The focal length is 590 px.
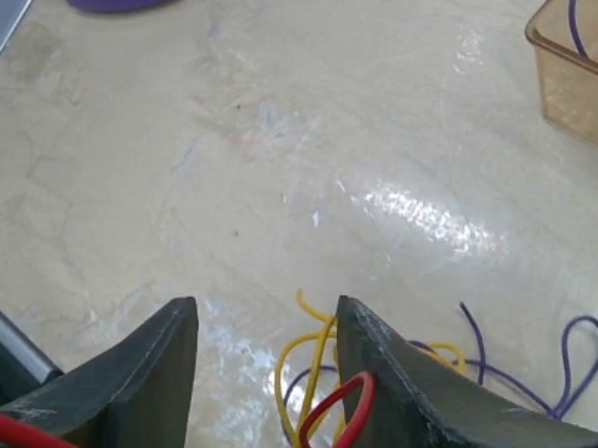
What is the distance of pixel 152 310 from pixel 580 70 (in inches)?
8.79

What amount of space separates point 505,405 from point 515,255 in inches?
6.90

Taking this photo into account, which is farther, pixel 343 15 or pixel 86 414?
pixel 343 15

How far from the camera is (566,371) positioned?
22.6cm

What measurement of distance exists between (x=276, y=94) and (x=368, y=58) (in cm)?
5.1

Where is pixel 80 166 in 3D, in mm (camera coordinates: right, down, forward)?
(-134, -35, 353)

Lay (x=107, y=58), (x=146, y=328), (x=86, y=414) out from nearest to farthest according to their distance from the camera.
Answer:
(x=86, y=414), (x=146, y=328), (x=107, y=58)

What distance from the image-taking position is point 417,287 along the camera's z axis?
25.7 centimetres

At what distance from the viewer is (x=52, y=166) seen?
36.3 cm

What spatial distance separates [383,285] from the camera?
0.861ft

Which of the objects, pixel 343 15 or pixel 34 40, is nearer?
pixel 343 15

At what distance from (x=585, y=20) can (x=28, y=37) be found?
0.35 m

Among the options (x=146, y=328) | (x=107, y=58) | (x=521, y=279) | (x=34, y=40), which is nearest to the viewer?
(x=146, y=328)

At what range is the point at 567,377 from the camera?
0.739 feet

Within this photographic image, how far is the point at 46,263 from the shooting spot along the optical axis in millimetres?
342

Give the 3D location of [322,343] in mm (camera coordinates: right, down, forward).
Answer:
(11, 54, 265)

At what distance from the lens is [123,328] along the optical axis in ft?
1.01

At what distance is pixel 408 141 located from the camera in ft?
0.91

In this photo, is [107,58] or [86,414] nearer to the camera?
[86,414]

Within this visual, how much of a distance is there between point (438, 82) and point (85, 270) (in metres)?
0.22

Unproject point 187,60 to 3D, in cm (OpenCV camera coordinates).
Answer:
(-6.6, -9.6, 34.3)

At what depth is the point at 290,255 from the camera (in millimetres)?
284

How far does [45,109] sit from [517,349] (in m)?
0.32
